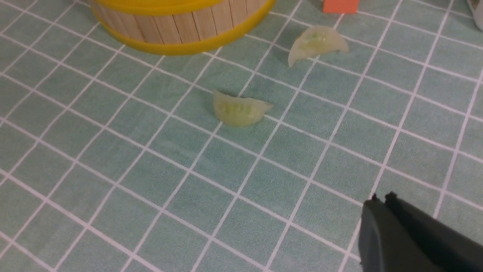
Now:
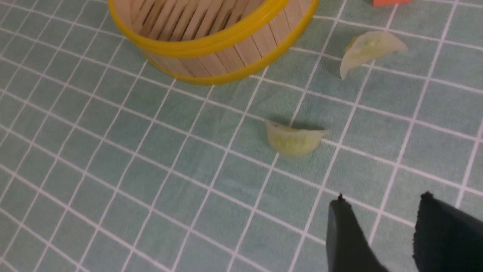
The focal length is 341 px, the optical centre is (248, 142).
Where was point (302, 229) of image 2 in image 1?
[235, 191]
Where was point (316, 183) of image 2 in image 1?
[254, 152]
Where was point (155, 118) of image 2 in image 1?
[96, 77]
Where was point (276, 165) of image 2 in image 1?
[218, 133]
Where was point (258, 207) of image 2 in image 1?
[193, 169]
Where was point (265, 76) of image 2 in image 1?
[218, 55]
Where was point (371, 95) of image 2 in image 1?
[312, 83]
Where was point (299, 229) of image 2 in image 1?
[232, 191]
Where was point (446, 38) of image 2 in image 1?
[381, 47]
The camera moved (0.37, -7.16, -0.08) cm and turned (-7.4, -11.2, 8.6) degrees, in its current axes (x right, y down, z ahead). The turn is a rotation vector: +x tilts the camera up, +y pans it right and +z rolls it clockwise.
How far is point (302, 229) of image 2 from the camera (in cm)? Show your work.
Same point in image 1: (235, 191)
Lens distortion: small
With the camera's turn undone = (235, 191) rotated by (7.4, 11.2, -8.6) degrees = (306, 143)
Parallax in y = 143 − 229 = -86 px
Pixels from centre = 143 − 142 = 1 px
Depth = (focal length × move down − pixels from centre × move ahead) ÷ parallax = (341 × (-7.16) − 1 × (-0.08)) ÷ (-86) = (-2441.56 − (-0.08)) ÷ (-86) = -2441.48 ÷ (-86) = 28.4 cm
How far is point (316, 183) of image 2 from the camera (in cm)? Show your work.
Same point in image 1: (254, 152)
Lens distortion: small
With the camera's turn undone = (254, 152) rotated by (7.4, 11.2, -8.6) degrees = (320, 101)
Parallax in y = 101 − 183 = -82 px
Pixels from centre = 101 − 142 = -41 px
Depth = (focal length × move down − pixels from centre × move ahead) ÷ parallax = (341 × (-7.16) − (-41) × (-0.08)) ÷ (-82) = (-2441.56 − 3.28) ÷ (-82) = -2444.84 ÷ (-82) = 29.8 cm
